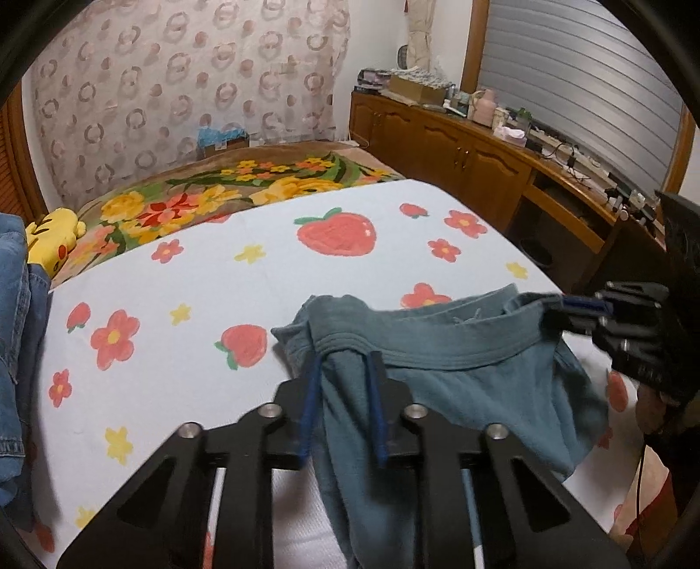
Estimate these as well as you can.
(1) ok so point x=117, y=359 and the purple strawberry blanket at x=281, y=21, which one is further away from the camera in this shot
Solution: not in this picture
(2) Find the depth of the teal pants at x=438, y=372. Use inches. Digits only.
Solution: 5.3
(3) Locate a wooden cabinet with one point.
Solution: x=459, y=144
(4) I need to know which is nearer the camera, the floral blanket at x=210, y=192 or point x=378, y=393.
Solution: point x=378, y=393
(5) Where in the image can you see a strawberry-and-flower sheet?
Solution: x=263, y=271
